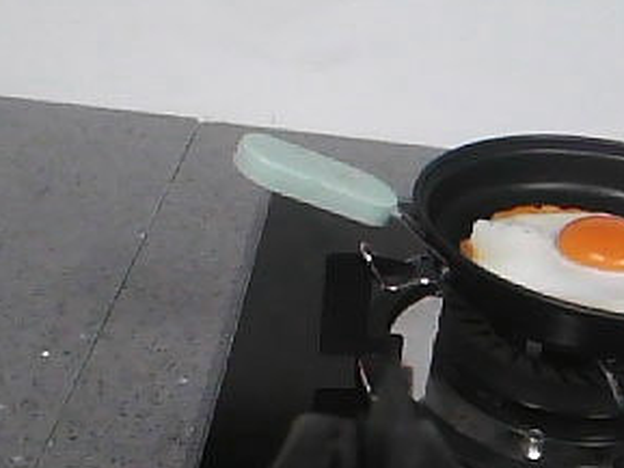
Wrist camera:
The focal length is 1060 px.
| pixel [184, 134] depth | 28 inches |
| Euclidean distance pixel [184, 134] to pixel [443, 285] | 13 inches |
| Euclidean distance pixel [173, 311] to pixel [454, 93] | 11 inches |
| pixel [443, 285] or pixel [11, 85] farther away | Pixel [11, 85] |
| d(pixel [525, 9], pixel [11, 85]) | 14 inches |
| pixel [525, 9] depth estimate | 26 inches |
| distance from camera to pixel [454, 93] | 28 inches |
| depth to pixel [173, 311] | 20 inches |
